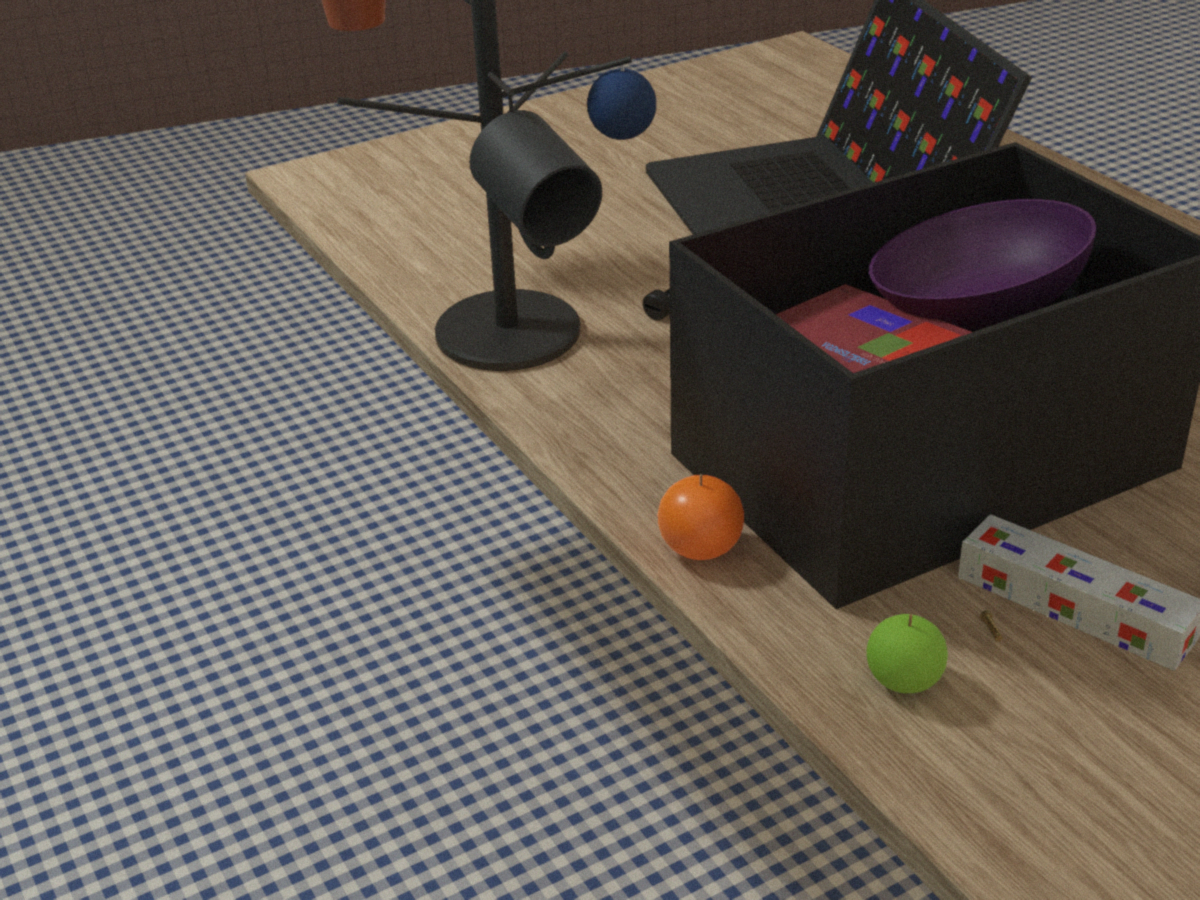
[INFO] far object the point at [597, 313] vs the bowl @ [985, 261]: The point at [597, 313]
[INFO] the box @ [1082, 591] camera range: 4 feet
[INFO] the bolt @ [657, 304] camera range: 5 feet
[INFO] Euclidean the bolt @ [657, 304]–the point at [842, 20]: 11 feet
